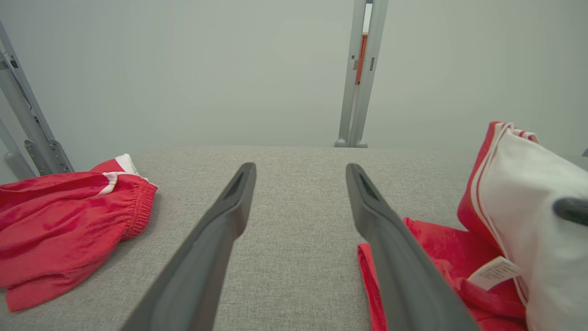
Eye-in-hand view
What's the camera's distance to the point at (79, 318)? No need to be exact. 0.17 m
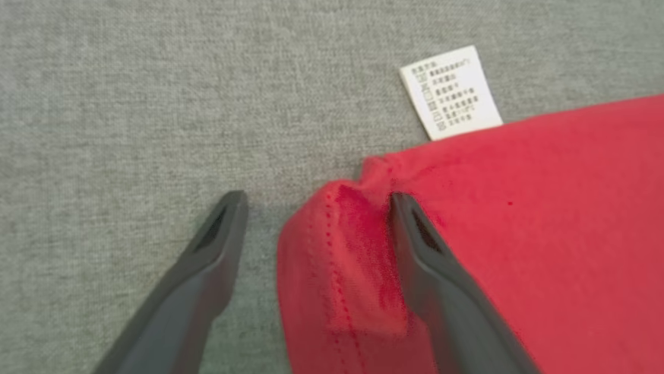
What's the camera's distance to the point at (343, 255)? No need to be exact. 0.09 m
